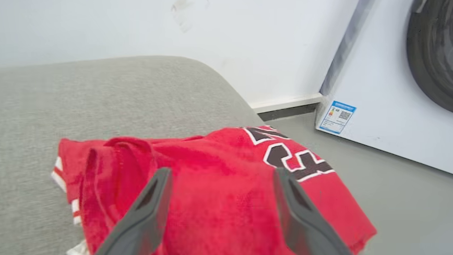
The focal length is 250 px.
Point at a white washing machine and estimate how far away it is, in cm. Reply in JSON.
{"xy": [439, 87], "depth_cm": 64.9}
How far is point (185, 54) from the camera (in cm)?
59.6
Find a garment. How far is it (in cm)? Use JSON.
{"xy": [223, 250], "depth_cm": 14.1}
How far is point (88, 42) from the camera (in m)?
0.499
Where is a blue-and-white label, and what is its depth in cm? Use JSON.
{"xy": [341, 112], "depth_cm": 79.8}
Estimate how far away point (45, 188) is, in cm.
18.6
